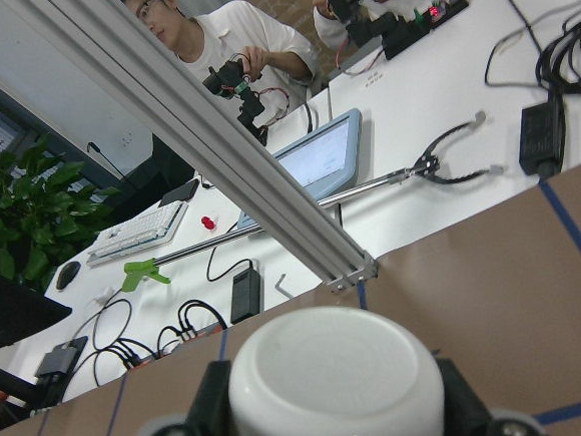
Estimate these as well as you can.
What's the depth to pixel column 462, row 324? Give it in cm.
47.8 cm
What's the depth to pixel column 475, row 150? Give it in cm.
71.6 cm
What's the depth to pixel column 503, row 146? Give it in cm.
68.4 cm
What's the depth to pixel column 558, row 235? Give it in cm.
46.6 cm
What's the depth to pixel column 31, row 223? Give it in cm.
269.4 cm
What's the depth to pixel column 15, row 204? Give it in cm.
269.6 cm
